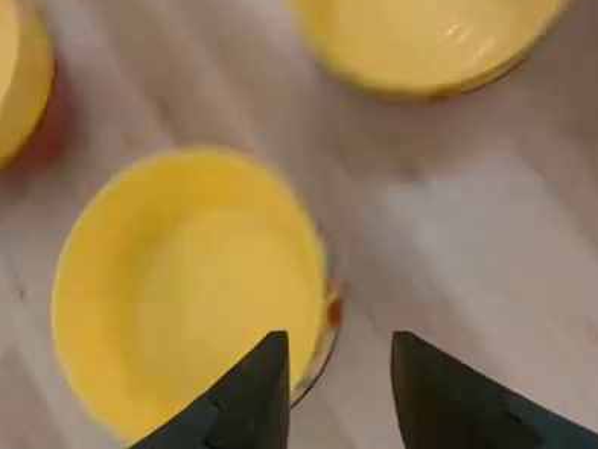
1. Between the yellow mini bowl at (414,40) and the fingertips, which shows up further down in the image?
The fingertips.
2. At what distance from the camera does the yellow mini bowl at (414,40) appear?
Roughly 24.0cm.
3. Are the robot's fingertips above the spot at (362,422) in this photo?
Yes.
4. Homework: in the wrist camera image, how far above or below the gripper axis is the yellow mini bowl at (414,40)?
7.3cm up.
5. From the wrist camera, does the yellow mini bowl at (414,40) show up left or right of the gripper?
Right.
